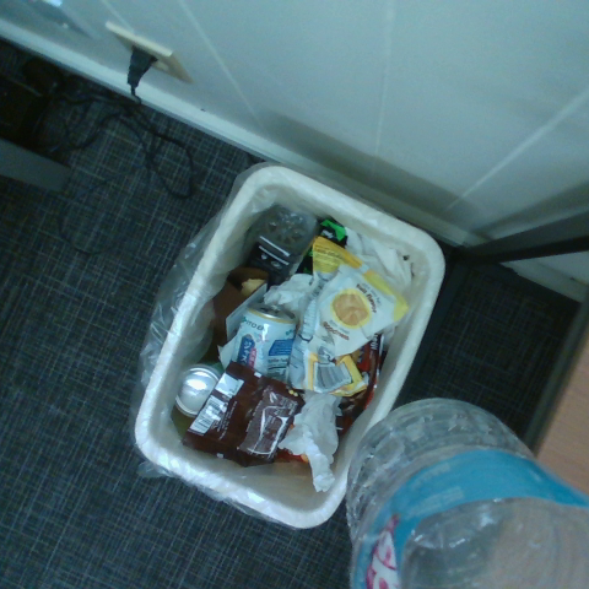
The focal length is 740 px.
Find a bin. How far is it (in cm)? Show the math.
Position in the image: (276, 491)
Edge pixels: (220, 498), (356, 200)
Size in the image = √((356 − 220)² + (498 − 200)²) = 328 px
Actual size ≈ 32.0 cm
Depth = focal length × actual size / size in the image = 740 × 32.0 / 328 = 72.2 cm
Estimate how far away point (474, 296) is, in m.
1.097
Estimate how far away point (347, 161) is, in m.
0.858
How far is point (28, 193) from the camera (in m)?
1.093
